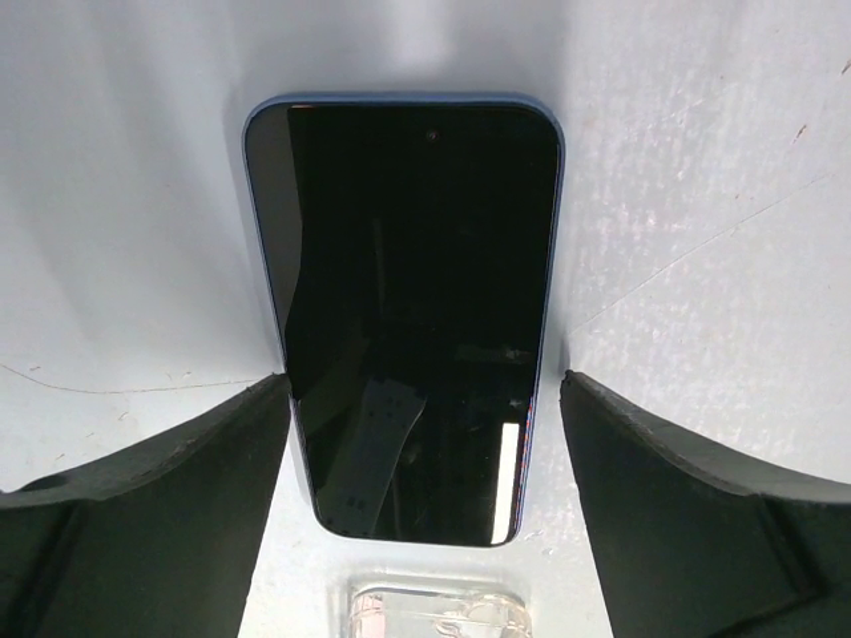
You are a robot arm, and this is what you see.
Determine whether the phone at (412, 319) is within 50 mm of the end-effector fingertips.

Yes

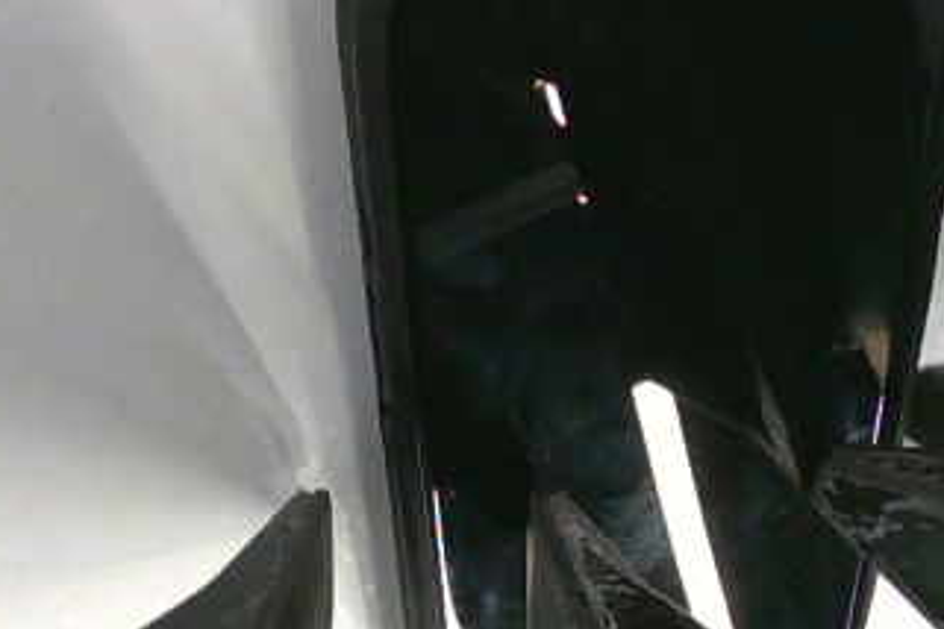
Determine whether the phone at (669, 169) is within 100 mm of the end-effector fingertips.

Yes

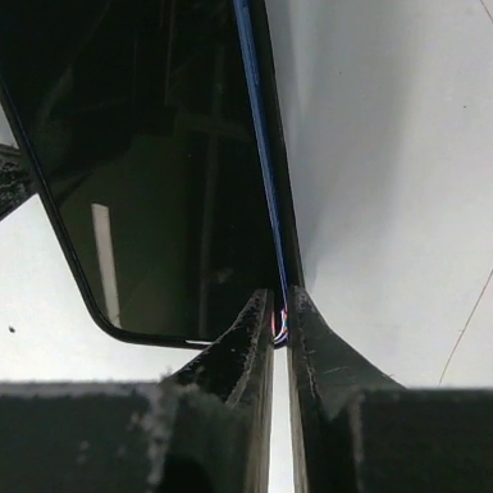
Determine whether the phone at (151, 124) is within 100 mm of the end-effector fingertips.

Yes

